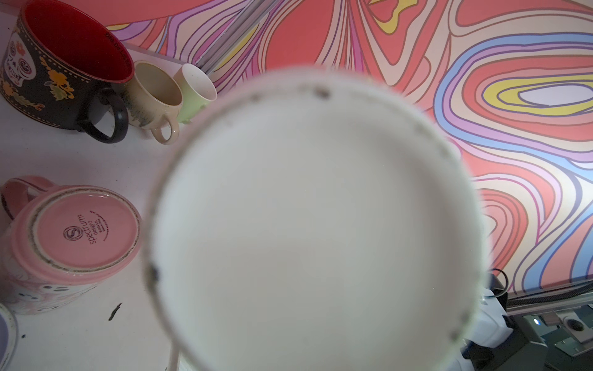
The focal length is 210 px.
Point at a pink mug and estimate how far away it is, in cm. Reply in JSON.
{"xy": [69, 241], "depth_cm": 17.4}
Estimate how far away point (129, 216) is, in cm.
21.5
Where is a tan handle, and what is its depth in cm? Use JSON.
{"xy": [157, 132], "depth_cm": 38.4}
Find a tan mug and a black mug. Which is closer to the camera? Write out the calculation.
Tan mug: at (143, 99), depth ≈ 33.9 cm
Black mug: at (52, 80), depth ≈ 24.3 cm
Comparison: 24.3 < 33.9
Answer: black mug
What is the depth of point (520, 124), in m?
0.478
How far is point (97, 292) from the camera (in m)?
0.256
